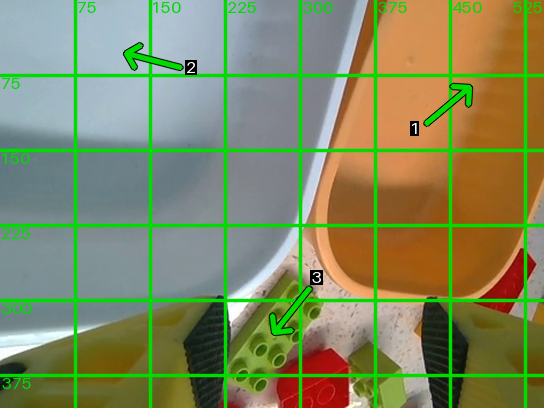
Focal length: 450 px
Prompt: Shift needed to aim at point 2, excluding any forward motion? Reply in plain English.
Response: 3.2 inches left and 1.1 inches up.

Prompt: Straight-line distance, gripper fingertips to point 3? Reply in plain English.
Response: My estimate: 6.6 inches.

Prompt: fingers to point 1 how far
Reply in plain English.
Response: Distance is 9.3 inches.

